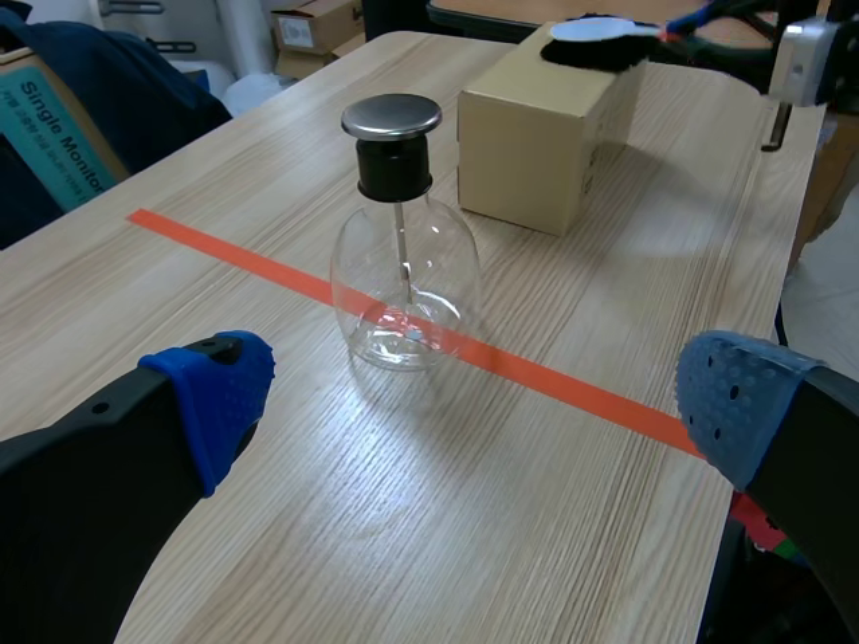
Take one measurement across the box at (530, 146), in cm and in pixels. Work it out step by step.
Real size ≈ 12.5 cm
Endpoints: (499, 218), (565, 66)
Apparent size = sqrt((565 - 499)^2 + (218 - 66)^2) = 166 px
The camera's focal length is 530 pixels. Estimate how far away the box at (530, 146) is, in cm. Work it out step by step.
Depth = focal length * real size / apparent size = 530 * 12.5 / 166 = 39.9 cm
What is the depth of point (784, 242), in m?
0.404
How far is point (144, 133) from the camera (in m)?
0.585
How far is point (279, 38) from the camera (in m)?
2.174
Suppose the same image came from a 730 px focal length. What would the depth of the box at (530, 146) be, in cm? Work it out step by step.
Depth = focal length * real size / apparent size = 730 * 12.5 / 166 = 55.0 cm
